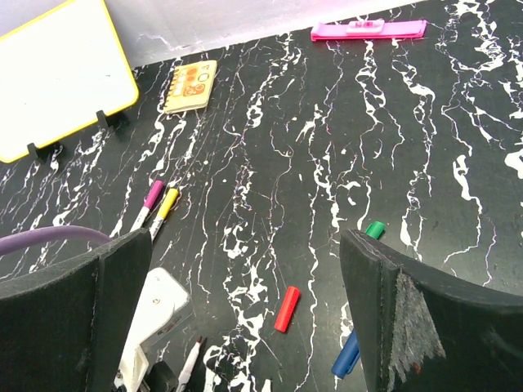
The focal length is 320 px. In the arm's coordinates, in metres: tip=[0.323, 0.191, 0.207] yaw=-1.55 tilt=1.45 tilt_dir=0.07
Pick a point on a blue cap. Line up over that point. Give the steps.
Blue cap: pixel (346, 363)
Spot straight below the gripper: (324, 316)
Error right in the image ≈ 0.015 m
Error up in the image ≈ -0.040 m
Image right, in the arm's axes = (cos(yaw), sin(yaw)) = (cos(-1.55), sin(-1.55)) = (0.021, -1.000)
Image up, in the arm's axes = (-sin(yaw), cos(yaw)) = (1.000, 0.021)
Move = error right × image right + error up × image up = 0.015 × (0.021, -1.000) + (-0.040) × (1.000, 0.021) = (-0.040, -0.016) m
Goal = tip + move = (0.323, 0.191) + (-0.040, -0.016) = (0.283, 0.175) m
Distance to move = √((-0.040)² + (-0.016)²) = 0.043 m
Lined up to begin with (within 0.02 m)? 0.043 ≥ 0.02, so no
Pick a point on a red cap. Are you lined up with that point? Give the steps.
Red cap: pixel (292, 293)
Spot straight below the gripper: (324, 316)
Error right in the image ≈ -0.026 m
Error up in the image ≈ 0.022 m
Image right, in the arm's axes = (cos(yaw), sin(yaw)) = (cos(-1.55), sin(-1.55)) = (0.021, -1.000)
Image up, in the arm's axes = (-sin(yaw), cos(yaw)) = (1.000, 0.021)
Move = error right × image right + error up × image up = -0.026 × (0.021, -1.000) + 0.022 × (1.000, 0.021) = (0.021, 0.026) m
Goal = tip + move = (0.323, 0.191) + (0.021, 0.026) = (0.344, 0.217) m
Distance to move = √(0.021² + 0.026²) = 0.033 m
Lined up (within 0.02 m)? 0.033 ≥ 0.02, so no
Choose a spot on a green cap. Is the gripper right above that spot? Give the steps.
Green cap: pixel (377, 229)
Spot straight below the gripper: (324, 316)
Error right in the image ≈ 0.062 m
Error up in the image ≈ 0.075 m
Image right, in the arm's axes = (cos(yaw), sin(yaw)) = (cos(-1.55), sin(-1.55)) = (0.021, -1.000)
Image up, in the arm's axes = (-sin(yaw), cos(yaw)) = (1.000, 0.021)
Move = error right × image right + error up × image up = 0.062 × (0.021, -1.000) + 0.075 × (1.000, 0.021) = (0.076, -0.060) m
Goal = tip + move = (0.323, 0.191) + (0.076, -0.060) = (0.399, 0.131) m
Distance to move = √(0.076² + (-0.060)²) = 0.097 m
Lined up (within 0.02 m)? 0.097 ≥ 0.02, so no
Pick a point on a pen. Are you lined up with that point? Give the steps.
Pen: pixel (157, 188)
Spot straight below the gripper: (324, 316)
Error right in the image ≈ -0.209 m
Error up in the image ≈ 0.186 m
Image right, in the arm's axes = (cos(yaw), sin(yaw)) = (cos(-1.55), sin(-1.55)) = (0.021, -1.000)
Image up, in the arm's axes = (-sin(yaw), cos(yaw)) = (1.000, 0.021)
Move = error right × image right + error up × image up = -0.209 × (0.021, -1.000) + 0.186 × (1.000, 0.021) = (0.182, 0.213) m
Goal = tip + move = (0.323, 0.191) + (0.182, 0.213) = (0.505, 0.404) m
Distance to move = √(0.182² + 0.213²) = 0.280 m
Lined up (within 0.02 m)? 0.280 ≥ 0.02, so no
